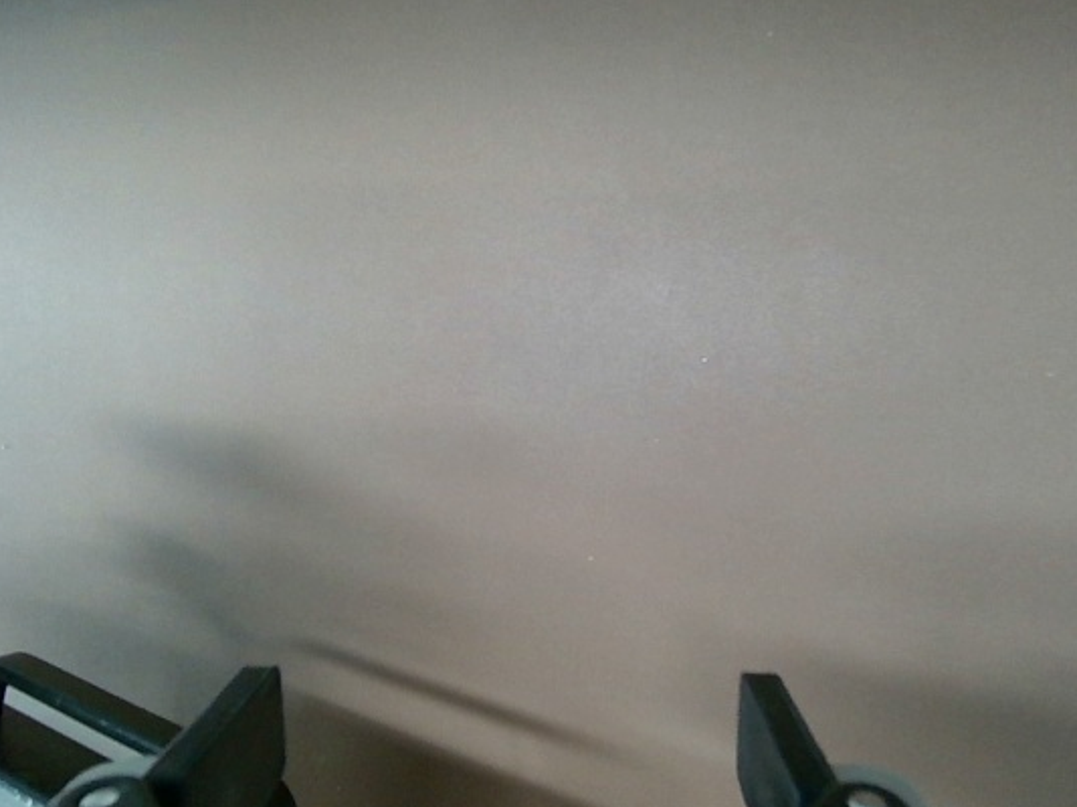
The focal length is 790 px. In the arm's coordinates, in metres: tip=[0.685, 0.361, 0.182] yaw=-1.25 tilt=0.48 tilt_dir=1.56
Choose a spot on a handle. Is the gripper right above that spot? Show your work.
Handle: pixel (35, 688)
Spot straight below the gripper: (729, 558)
Error right in the picture ≈ -0.224 m
Error up in the picture ≈ -0.039 m
Picture right, in the arm's axes = (cos(yaw), sin(yaw)) = (cos(-1.25), sin(-1.25)) = (0.315, -0.949)
Picture up, in the arm's axes = (-sin(yaw), cos(yaw)) = (0.949, 0.315)
Move = error right × picture right + error up × picture up = -0.224 × (0.315, -0.949) + (-0.039) × (0.949, 0.315) = (-0.108, 0.200) m
Target = tip + move = (0.685, 0.361) + (-0.108, 0.200) = (0.577, 0.561) m
Distance to move = √((-0.108)² + 0.200²) = 0.227 m
Lined up (within 0.02 m)? 0.227 ≥ 0.02, so no
